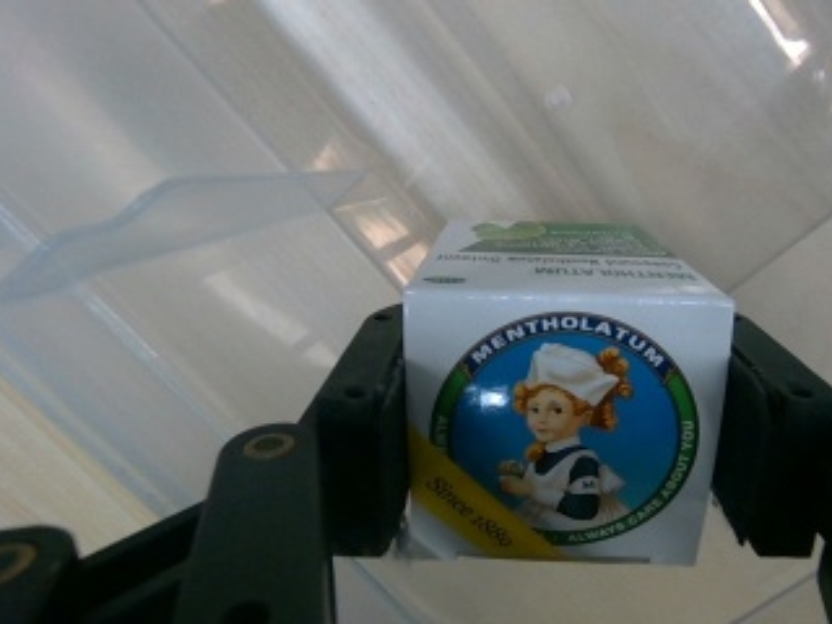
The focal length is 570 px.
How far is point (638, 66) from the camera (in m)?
0.15
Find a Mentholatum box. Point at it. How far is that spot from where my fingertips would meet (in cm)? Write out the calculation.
Where the fingertips would meet: pixel (548, 344), depth ≈ 11.2 cm
Mentholatum box: pixel (568, 326), depth ≈ 7.6 cm
Forward = object depth - fingertip depth = 7.6 - 11.2 = -3.6 cm
Right of the fingertips ≈ 0.0 cm
Down from the fingertips ≈ -0.5 cm
Distance = sqrt(forward^2 + right^2 + down^2) = sqrt((-3.6)^2 + 0.0^2 + (-0.5)^2) = 3.6 cm
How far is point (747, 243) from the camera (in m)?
0.16
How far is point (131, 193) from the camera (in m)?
0.16
